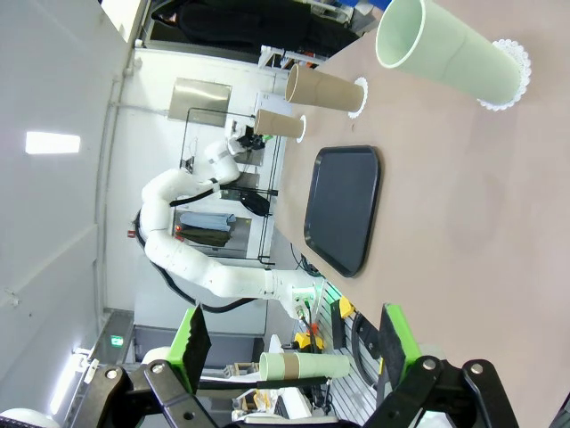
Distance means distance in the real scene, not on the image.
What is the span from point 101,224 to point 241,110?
238.2 cm

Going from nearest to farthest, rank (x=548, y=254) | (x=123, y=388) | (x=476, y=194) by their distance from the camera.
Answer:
(x=123, y=388), (x=548, y=254), (x=476, y=194)

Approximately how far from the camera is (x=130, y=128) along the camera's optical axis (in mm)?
3799

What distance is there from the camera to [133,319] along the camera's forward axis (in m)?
4.474

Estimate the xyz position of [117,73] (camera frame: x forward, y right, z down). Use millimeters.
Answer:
(3299, -2053, -1803)

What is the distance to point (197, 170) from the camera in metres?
4.113

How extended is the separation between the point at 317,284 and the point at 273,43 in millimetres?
2061

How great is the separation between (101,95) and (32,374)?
9.761 ft

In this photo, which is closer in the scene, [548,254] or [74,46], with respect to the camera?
[548,254]

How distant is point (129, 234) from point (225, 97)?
2.234 m

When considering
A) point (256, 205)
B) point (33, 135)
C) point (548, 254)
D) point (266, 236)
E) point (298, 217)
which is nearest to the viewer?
point (548, 254)

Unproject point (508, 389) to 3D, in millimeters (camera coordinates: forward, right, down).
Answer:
(256, 237, 178)

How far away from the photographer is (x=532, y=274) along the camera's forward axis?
0.852 feet

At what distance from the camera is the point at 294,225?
1036mm

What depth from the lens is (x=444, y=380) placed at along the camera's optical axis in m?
0.089

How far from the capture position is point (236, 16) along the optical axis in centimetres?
202.0

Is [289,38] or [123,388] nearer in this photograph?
[123,388]

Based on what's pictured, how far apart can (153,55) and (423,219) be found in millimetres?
4433

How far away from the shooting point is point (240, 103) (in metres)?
4.153

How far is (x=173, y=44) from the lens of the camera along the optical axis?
12.483 feet

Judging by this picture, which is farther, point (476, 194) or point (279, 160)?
point (279, 160)

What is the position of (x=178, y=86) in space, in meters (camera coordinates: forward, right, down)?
(3.901, -1.423, -1.788)

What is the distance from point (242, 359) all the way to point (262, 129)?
14.752 ft
